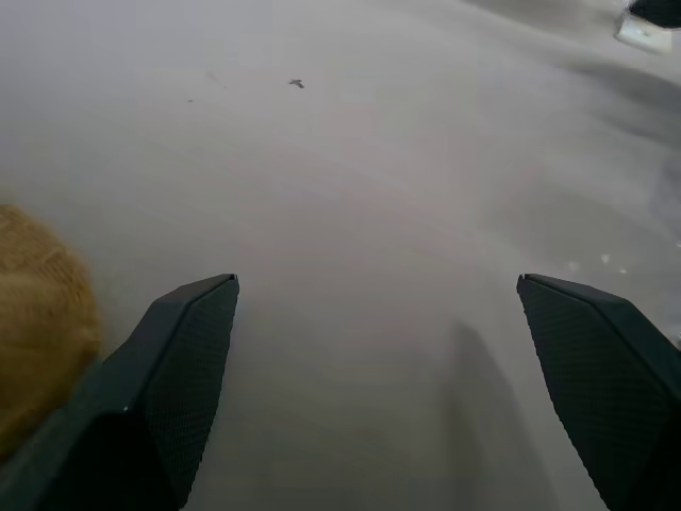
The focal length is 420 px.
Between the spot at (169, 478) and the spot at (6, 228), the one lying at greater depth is the spot at (6, 228).
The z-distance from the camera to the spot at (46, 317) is 83 mm.
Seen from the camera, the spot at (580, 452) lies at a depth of 74 mm.
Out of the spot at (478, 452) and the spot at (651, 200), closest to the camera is the spot at (478, 452).
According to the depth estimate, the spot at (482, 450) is 91 mm from the camera.
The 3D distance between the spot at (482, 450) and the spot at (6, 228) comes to 119 mm.
